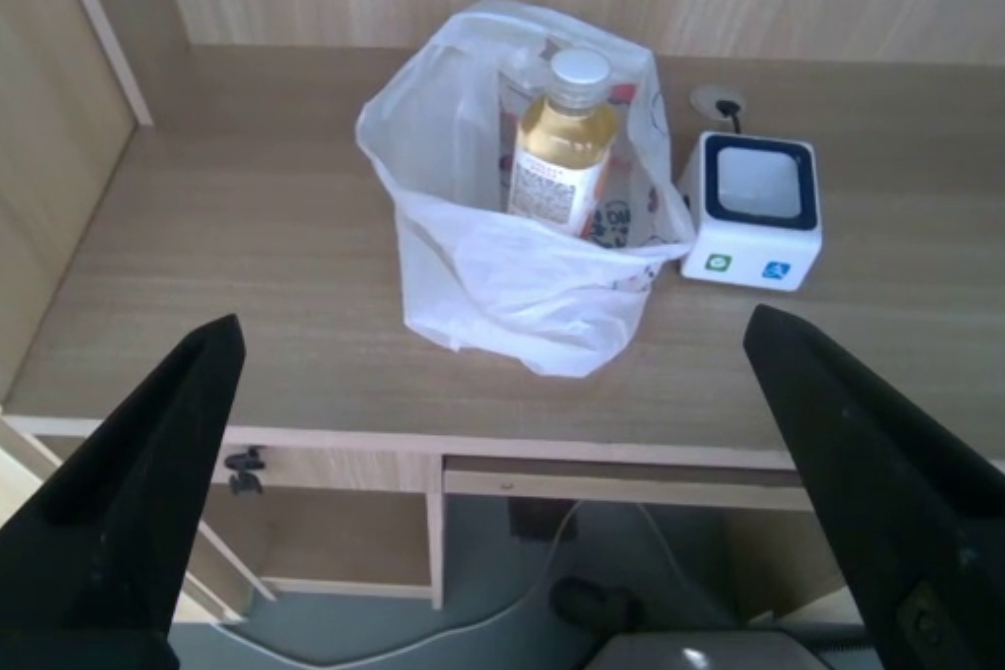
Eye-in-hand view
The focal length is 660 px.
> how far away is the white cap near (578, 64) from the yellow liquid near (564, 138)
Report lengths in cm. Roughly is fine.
4 cm
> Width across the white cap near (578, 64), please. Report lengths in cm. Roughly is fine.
3 cm
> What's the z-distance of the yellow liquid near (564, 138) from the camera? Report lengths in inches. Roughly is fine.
16 in
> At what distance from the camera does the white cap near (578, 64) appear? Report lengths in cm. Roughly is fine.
39 cm
